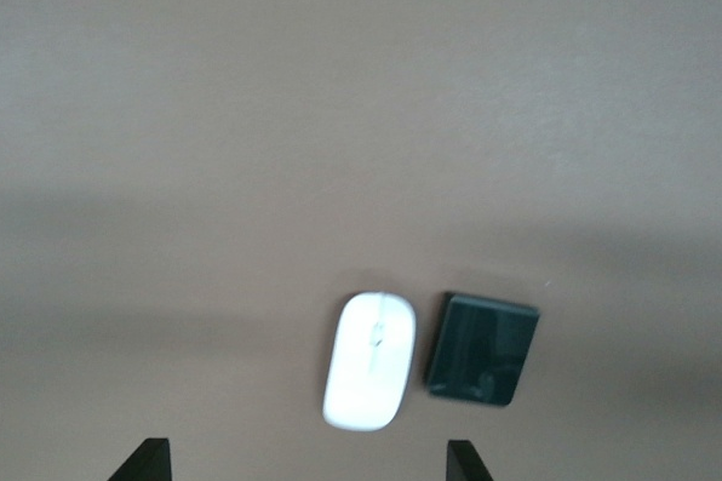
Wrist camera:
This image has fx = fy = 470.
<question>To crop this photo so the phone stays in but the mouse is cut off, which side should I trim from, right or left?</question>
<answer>left</answer>
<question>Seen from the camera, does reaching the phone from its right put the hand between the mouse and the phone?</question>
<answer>no</answer>
